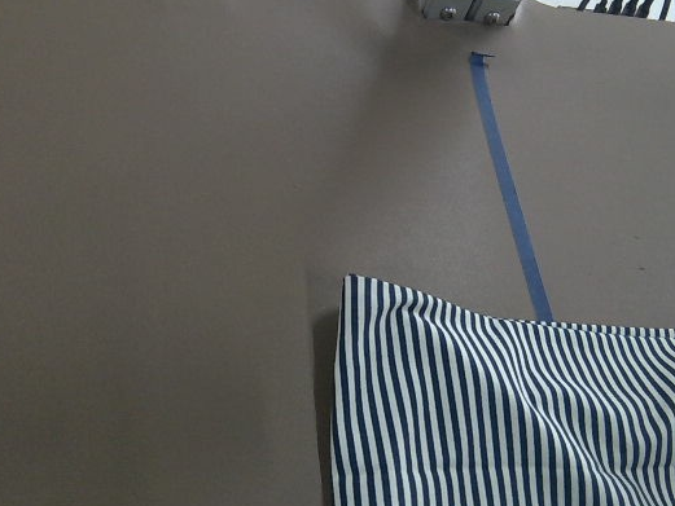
Q: Estimate the camera's range to the spot at x=613, y=66. Round it.
A: about 17 in
Q: What's the camera depth reading for the spot at x=647, y=97? Round it.
A: about 17 in
Q: Which sits in front relative to the camera, the spot at x=455, y=48 or the spot at x=42, y=183?
A: the spot at x=42, y=183
